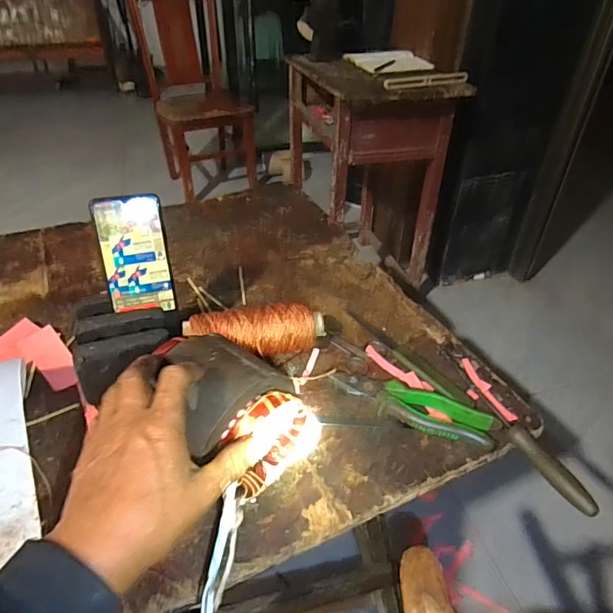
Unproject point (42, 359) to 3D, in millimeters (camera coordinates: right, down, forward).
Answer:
(-338, 68, 582)

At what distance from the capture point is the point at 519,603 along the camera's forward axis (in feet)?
2.964

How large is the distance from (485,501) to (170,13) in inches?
96.40

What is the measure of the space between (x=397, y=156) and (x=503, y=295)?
0.690 m

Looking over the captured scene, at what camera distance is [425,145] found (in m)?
1.316

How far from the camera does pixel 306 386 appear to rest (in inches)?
21.91

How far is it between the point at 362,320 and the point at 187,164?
5.522ft

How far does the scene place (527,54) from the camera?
52.48 inches

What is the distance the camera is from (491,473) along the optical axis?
1062 millimetres

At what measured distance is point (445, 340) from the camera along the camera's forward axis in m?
0.627

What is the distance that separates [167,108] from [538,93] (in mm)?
1594

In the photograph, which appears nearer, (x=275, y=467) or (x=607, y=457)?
(x=275, y=467)

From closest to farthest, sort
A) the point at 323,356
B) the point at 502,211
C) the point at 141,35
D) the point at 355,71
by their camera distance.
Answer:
the point at 323,356 → the point at 355,71 → the point at 502,211 → the point at 141,35

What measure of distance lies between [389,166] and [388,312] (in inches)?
46.14

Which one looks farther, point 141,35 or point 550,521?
point 141,35

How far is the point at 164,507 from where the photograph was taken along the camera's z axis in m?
0.289

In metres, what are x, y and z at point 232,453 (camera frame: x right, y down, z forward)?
(-0.055, 0.110, 0.340)

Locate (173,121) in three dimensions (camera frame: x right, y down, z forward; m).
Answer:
(-0.614, -0.853, 2.091)

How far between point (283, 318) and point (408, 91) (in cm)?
86.2

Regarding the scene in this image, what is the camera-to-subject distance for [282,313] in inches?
22.30

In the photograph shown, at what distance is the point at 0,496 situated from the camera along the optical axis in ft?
1.317

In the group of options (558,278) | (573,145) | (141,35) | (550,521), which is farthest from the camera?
(141,35)

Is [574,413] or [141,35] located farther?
[141,35]
